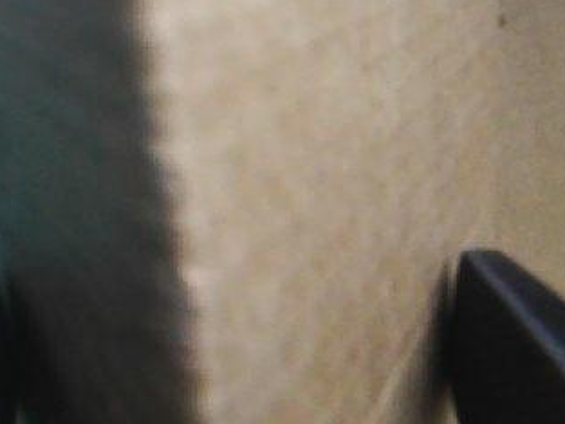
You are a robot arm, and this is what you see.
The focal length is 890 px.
Q: How far away does the point at <157, 138> sit from the point where this was shot in inches? Just the number.
A: 2.4
Q: Would you say the point at <475, 309> sits under 2 inches away from the camera? Write 1 for yes and 0 for no.
A: 0
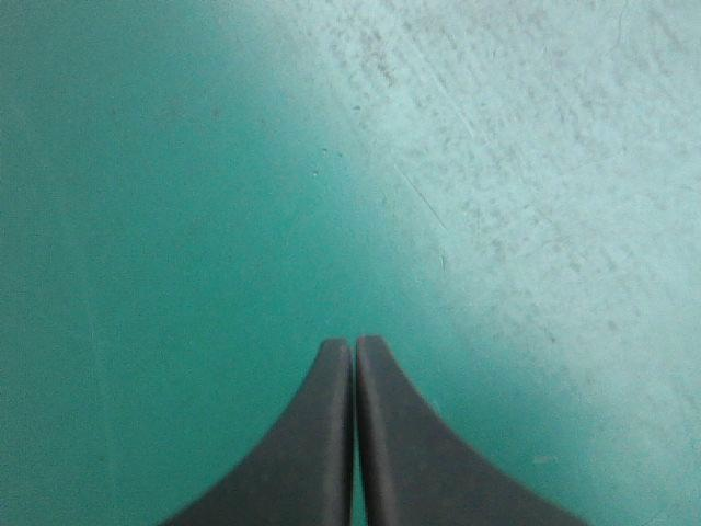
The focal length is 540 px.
Q: How far away does the point at <607, 416> sit from the point where this was shot in inches? Just the number.
A: 9.4
Q: Would you say the point at <349, 249> sits under 5.9 inches away from the camera? Write 1 for yes and 0 for no.
A: 0
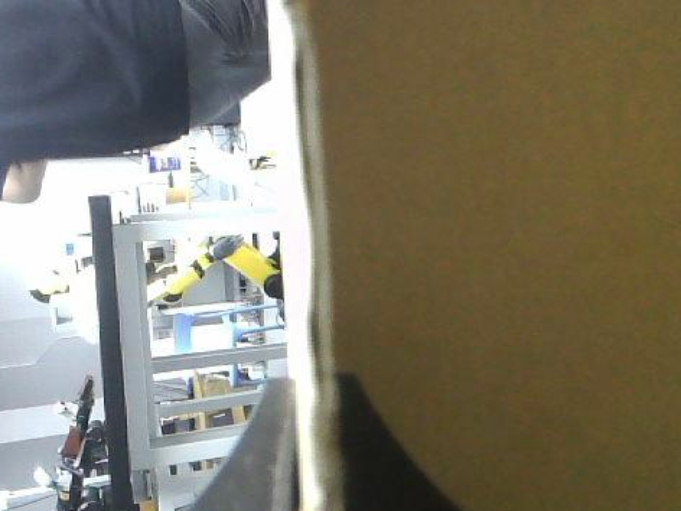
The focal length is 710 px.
Q: How far away does the point at <396, 507> sit from the point where this was shot in inches? Just the number.
A: 3.1
Q: Would you say the point at <227, 500> sits under 6.7 inches away from the camera? Write 1 for yes and 0 for no.
A: 1
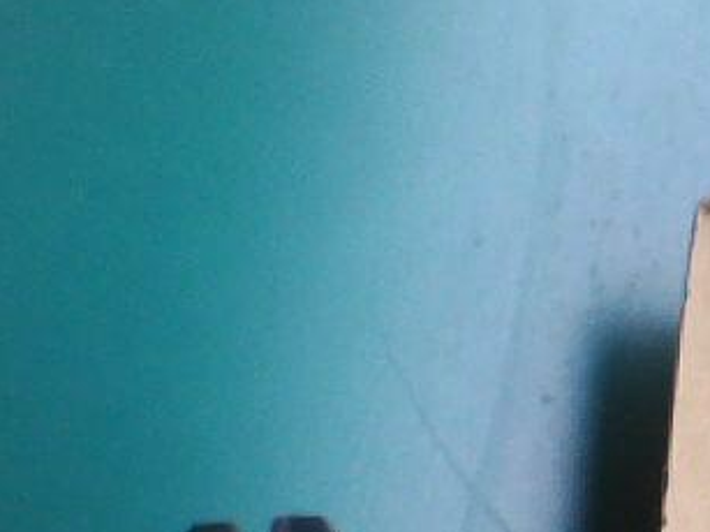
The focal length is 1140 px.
Q: How far away does the point at <493, 33> sit from the point where this was shot in inches? Just the number.
A: 15.3
Q: Would you say the point at <327, 493> sits under 7.2 inches away from the camera? Write 1 for yes and 0 for no.
A: 0
